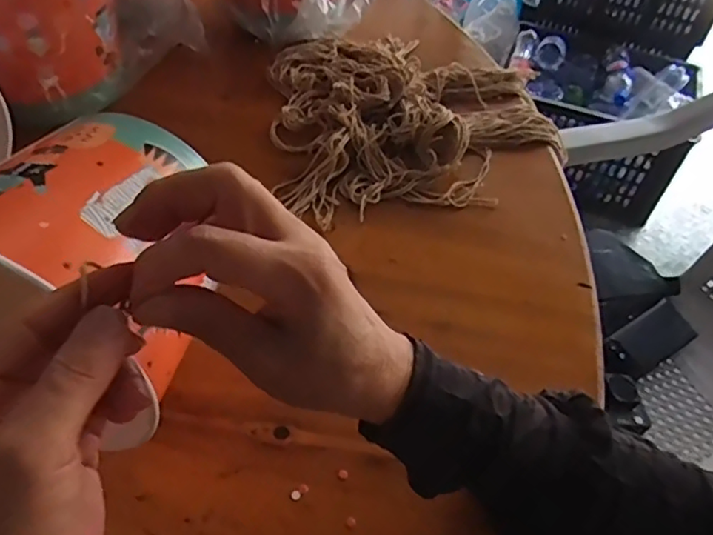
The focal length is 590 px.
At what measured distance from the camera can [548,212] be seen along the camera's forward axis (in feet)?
1.631

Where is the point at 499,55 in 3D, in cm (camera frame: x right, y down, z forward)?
(39.1, -58.0, 161.8)

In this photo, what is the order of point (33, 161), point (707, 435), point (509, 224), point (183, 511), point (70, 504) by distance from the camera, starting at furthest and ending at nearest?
point (707, 435) → point (509, 224) → point (183, 511) → point (33, 161) → point (70, 504)

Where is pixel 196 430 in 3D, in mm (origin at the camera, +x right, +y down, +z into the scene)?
(-99, 100, 365)

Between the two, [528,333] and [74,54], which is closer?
[528,333]

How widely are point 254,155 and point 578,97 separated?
125.1cm

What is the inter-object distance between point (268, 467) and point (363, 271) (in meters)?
0.162

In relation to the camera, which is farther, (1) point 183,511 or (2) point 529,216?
(2) point 529,216

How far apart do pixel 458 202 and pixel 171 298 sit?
1.054 ft

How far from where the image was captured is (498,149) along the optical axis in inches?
21.39

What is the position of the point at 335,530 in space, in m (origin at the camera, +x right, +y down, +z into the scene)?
(-0.012, 0.148, 0.334)

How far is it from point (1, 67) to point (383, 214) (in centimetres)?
33.1

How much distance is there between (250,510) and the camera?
1.109ft

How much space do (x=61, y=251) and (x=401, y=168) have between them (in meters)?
0.306

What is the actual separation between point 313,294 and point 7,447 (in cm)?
11.0

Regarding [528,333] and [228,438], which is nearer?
[228,438]

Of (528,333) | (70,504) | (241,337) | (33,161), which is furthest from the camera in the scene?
(528,333)

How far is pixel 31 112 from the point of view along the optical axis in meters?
0.515

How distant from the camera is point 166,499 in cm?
33.9

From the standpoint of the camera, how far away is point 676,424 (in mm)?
801

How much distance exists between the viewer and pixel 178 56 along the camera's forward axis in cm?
60.5

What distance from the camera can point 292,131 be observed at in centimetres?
54.8

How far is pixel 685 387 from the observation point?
836mm
